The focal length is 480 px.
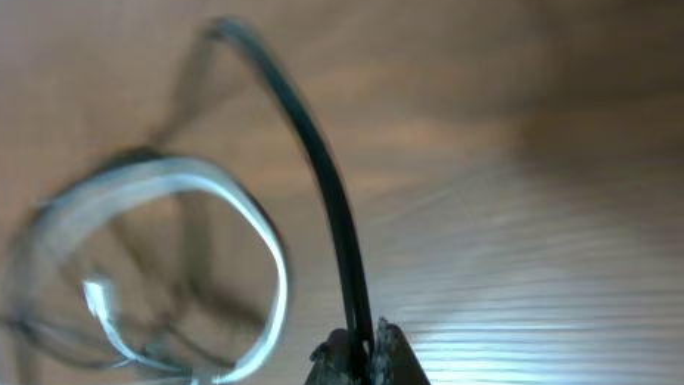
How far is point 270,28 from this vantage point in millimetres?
210

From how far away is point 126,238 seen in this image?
0.813 ft

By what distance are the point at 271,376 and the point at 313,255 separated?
2.33 inches

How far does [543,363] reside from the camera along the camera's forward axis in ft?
0.535

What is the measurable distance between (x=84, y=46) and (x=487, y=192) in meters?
0.223

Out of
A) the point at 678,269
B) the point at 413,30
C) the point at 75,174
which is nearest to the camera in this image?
the point at 678,269

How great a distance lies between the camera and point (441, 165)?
0.178 m

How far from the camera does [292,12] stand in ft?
0.672

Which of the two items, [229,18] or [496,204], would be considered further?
[229,18]

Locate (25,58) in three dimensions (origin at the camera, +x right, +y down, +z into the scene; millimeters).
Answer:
(-182, -77, 280)

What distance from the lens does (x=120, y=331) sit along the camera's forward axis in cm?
25.1

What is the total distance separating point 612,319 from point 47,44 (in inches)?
12.07

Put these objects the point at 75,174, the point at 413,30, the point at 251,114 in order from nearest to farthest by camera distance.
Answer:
the point at 413,30
the point at 251,114
the point at 75,174

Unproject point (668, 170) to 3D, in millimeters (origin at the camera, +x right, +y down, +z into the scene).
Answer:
(103, -7, 147)

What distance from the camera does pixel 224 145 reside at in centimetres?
22.1

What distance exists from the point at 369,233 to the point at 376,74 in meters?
0.063

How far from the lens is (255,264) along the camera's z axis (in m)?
0.214

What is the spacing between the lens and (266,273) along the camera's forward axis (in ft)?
0.694

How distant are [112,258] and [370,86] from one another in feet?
0.539

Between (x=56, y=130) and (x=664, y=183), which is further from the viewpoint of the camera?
(x=56, y=130)

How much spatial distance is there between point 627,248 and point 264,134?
14.6 centimetres

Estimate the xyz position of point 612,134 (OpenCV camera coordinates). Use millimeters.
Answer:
(89, -19, 154)

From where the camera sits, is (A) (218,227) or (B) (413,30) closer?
(B) (413,30)
